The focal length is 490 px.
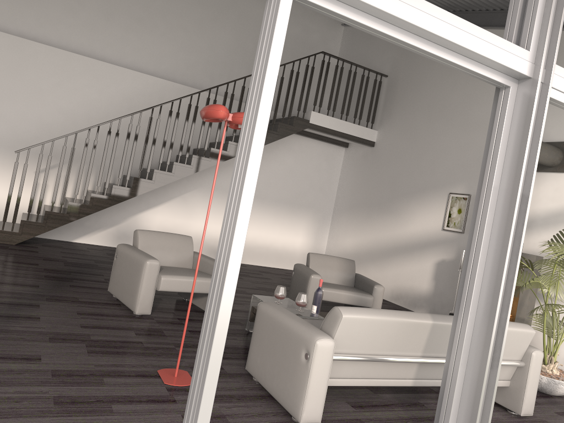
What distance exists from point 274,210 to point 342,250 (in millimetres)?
1566

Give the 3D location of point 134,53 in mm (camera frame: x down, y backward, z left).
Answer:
(-2628, -9198, 2777)

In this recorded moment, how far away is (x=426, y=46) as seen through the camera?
98.8 inches

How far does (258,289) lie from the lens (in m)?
6.93

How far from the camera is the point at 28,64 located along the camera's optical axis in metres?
7.54

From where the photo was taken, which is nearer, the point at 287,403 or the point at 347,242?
the point at 287,403

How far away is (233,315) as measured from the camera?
5.15m

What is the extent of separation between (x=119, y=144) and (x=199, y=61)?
2617mm

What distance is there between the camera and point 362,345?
3.03m

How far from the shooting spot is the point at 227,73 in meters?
10.1

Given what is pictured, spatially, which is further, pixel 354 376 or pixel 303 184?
pixel 303 184

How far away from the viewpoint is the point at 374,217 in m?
8.98

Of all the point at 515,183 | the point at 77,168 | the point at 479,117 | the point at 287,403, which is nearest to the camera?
the point at 515,183

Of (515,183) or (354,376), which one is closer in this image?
(515,183)

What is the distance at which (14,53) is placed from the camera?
745 cm

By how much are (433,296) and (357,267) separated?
199 centimetres

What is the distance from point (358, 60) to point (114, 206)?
584cm

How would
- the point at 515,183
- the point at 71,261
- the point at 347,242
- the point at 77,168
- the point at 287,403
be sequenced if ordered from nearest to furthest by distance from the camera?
1. the point at 515,183
2. the point at 287,403
3. the point at 71,261
4. the point at 77,168
5. the point at 347,242

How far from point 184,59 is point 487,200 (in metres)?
7.96

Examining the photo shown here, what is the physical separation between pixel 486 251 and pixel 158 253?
3374 mm

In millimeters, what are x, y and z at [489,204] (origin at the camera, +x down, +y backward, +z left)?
(66, -2793, -1190)

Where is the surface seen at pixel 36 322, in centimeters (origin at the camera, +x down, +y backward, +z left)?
(100, -374, 189)

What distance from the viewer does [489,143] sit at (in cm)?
294
